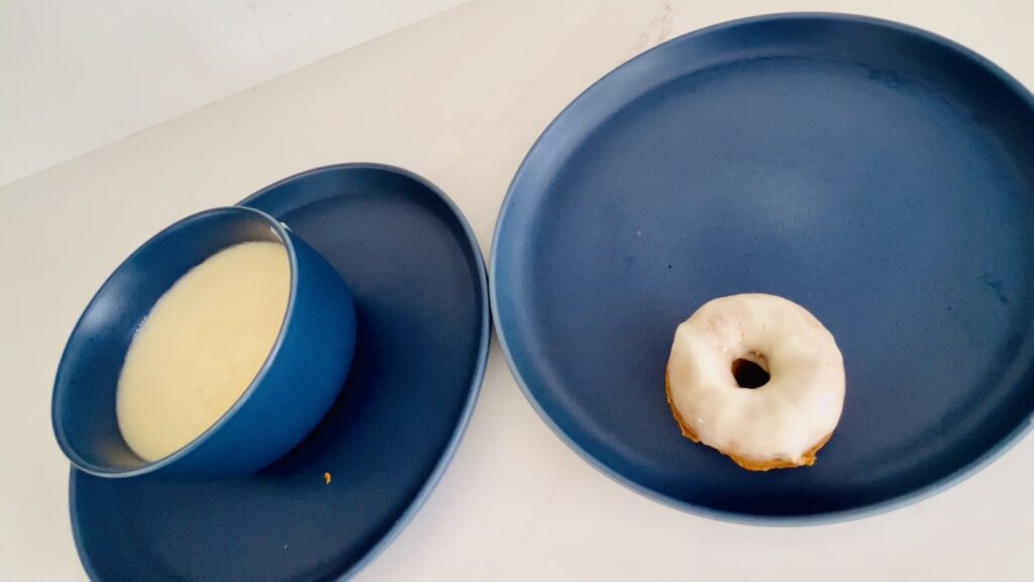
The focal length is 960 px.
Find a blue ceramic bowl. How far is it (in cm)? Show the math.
Location: (267, 396)
Edges: (54, 414), (351, 300)
Apparent size = √((351 − 54)² + (414 − 300)²) = 318 px
True size ≈ 13.7 cm
Depth = focal length × true size / apparent size = 960 × 13.7 / 318 = 41.4 cm
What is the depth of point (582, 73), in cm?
53.4
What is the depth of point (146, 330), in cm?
43.9
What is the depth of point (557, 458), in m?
0.424
